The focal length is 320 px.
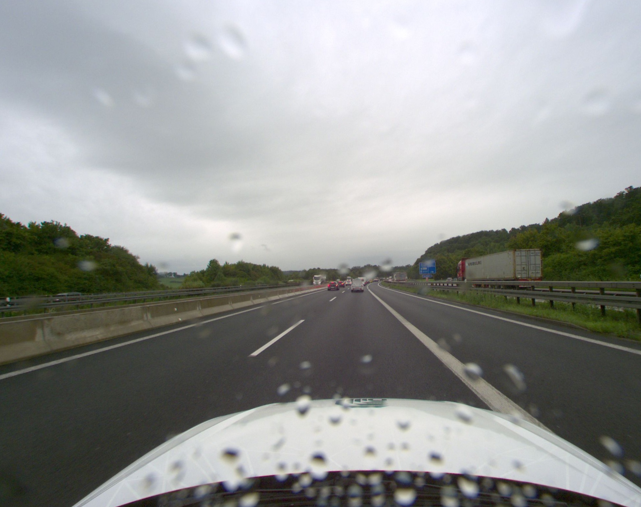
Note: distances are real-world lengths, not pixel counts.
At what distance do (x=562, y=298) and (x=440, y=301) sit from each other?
10.1m

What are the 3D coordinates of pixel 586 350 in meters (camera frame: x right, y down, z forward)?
(5.53, 1.97, 5.79)

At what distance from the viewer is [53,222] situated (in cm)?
6095

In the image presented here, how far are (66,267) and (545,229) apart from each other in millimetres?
72561

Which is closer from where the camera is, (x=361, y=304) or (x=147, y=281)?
(x=361, y=304)

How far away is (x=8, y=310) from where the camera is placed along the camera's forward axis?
2283 centimetres

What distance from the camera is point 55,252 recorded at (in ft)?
192

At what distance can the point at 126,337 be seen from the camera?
389 inches

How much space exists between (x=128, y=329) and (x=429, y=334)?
9.10 metres

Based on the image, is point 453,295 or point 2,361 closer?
point 2,361

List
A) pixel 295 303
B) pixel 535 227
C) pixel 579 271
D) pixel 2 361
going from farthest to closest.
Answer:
pixel 535 227 > pixel 579 271 > pixel 295 303 > pixel 2 361

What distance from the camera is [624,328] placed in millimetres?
7170

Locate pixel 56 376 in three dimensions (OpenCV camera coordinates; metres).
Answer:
(-4.42, 2.09, 5.79)

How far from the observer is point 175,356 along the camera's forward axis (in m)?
6.91

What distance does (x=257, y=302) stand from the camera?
2263cm

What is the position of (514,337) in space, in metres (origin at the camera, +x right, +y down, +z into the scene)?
(5.02, 2.13, 7.43)

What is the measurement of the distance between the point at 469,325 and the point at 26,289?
57.2 meters

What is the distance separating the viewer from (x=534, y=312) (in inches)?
447

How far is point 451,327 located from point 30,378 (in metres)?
9.70

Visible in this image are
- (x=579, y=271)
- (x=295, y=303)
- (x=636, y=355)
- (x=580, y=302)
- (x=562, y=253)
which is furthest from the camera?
(x=562, y=253)

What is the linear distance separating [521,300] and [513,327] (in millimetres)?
8618

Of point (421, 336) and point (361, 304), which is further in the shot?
point (361, 304)

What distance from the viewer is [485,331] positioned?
8.38 metres
